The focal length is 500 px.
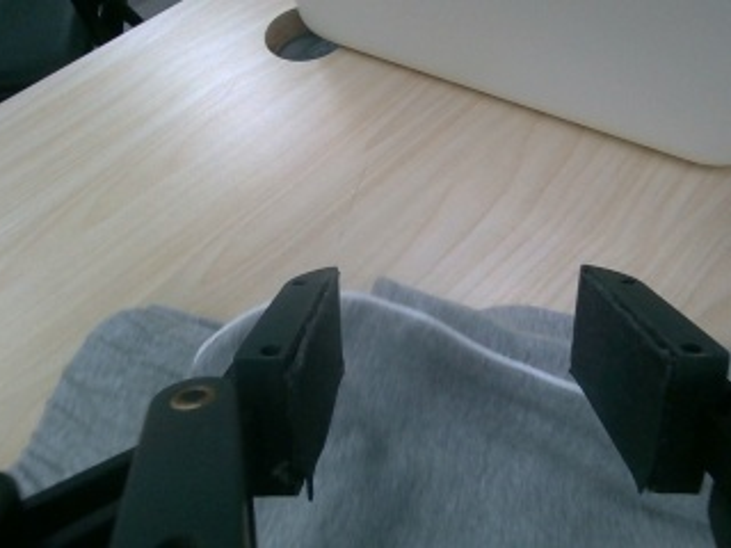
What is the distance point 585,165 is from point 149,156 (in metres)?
0.22

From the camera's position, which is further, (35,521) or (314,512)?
(314,512)

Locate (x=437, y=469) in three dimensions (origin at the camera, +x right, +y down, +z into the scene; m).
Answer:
(0.024, 0.065, 0.163)

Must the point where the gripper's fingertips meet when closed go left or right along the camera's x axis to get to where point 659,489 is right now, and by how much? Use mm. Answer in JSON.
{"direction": "right", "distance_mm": 25}

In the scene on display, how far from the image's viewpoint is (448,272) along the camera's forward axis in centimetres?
20.9

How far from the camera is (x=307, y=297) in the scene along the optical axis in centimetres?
9.4

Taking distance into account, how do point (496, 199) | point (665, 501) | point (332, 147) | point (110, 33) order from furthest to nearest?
point (110, 33) > point (332, 147) > point (496, 199) > point (665, 501)

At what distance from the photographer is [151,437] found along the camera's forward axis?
6.3 centimetres

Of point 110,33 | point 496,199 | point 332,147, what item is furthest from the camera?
point 110,33

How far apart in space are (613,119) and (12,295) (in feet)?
0.93

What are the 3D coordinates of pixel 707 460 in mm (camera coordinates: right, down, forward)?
(51, 28, 69)

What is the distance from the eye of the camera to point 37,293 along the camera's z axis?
231mm

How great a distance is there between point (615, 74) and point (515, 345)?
0.420 ft

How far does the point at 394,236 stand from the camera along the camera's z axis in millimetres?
221

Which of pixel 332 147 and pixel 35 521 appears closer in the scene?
pixel 35 521

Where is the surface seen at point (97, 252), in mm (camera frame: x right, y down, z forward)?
(-122, -10, 237)

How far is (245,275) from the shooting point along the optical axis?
0.22 meters

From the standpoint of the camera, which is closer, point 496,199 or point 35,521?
point 35,521

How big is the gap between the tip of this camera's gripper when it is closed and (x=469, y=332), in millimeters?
77

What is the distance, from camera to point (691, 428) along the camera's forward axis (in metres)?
0.07

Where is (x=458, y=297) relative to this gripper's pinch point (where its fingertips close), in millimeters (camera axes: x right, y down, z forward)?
(18, 3, 92)

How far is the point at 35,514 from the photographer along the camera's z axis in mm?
65

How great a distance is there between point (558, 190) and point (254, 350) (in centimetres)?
18.6

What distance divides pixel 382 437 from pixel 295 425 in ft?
0.33

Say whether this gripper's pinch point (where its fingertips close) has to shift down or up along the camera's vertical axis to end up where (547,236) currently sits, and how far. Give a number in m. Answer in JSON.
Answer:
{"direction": "up", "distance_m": 0.023}

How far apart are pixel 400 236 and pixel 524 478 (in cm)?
11.1

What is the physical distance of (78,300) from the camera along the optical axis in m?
0.23
